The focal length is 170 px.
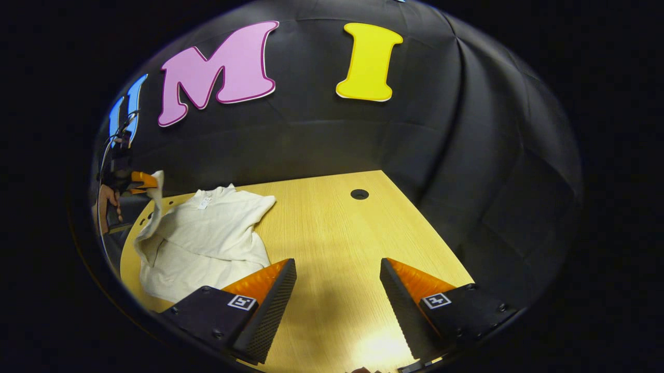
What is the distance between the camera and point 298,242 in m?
0.349

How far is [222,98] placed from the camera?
28.4 centimetres

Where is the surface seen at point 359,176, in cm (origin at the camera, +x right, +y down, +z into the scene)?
(9.7, -6.0, 59.5)

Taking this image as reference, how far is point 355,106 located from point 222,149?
41.4cm

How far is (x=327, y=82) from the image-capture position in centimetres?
34.0

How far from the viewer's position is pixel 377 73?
13.35 inches

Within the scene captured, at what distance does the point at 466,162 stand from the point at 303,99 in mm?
594

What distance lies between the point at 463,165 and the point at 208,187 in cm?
97.1

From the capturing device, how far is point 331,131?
460 mm

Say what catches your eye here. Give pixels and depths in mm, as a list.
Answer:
- garment (208, 238): 317 mm
- bench (336, 233): 373 mm

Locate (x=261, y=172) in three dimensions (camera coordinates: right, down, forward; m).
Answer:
(-0.241, -0.072, 0.521)

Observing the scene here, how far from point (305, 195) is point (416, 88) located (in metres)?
0.539

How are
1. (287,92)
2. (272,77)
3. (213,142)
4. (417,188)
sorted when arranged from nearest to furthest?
(272,77)
(287,92)
(213,142)
(417,188)

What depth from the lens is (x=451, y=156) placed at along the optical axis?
19.78 inches

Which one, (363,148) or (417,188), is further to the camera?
(417,188)

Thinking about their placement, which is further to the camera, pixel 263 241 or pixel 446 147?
pixel 446 147

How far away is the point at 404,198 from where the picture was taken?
481 mm

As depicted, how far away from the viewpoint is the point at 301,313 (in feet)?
0.672
